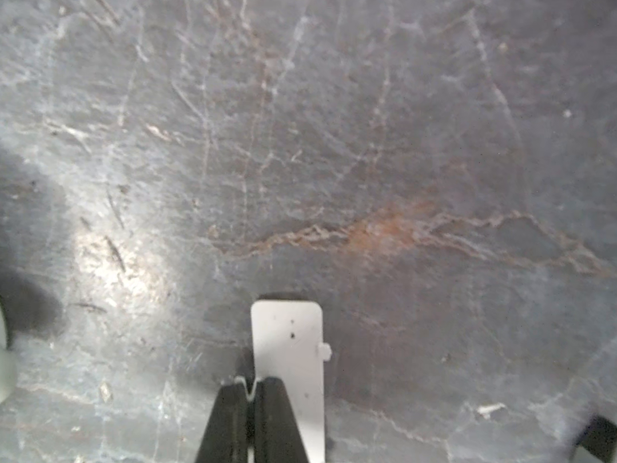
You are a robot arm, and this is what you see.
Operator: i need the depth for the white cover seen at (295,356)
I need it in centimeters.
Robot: That's 10.1 centimeters.
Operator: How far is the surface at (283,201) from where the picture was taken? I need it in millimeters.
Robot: Approximately 88 millimeters.
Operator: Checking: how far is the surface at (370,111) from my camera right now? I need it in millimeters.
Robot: Maybe 83 millimeters.
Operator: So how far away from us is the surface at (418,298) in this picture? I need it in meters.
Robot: 0.100 meters.
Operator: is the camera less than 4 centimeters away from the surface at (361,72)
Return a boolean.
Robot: false
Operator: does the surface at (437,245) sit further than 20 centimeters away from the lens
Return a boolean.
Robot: false
